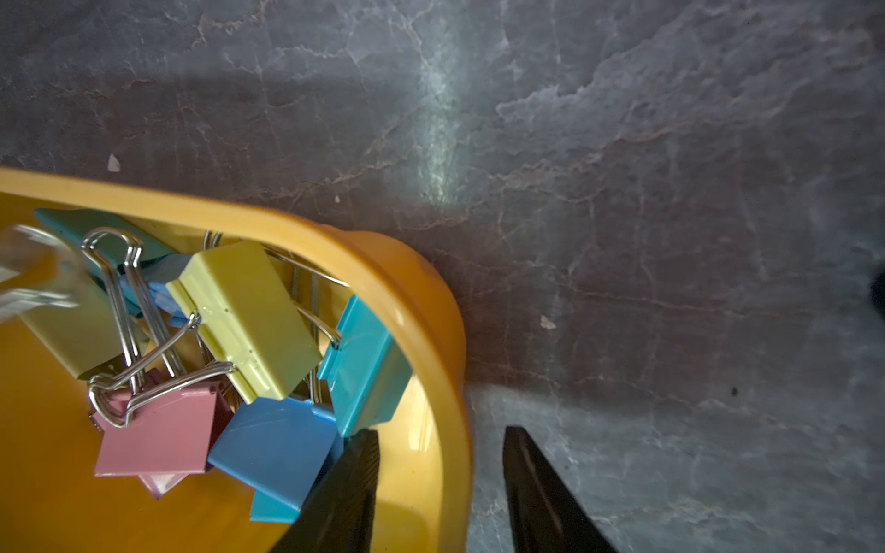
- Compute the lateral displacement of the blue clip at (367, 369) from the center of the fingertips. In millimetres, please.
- Left: 24 millimetres.
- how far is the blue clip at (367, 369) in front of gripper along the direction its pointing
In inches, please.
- Approximately 0.6 inches.
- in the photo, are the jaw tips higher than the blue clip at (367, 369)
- No.
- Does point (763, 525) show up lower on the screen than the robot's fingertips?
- Yes.
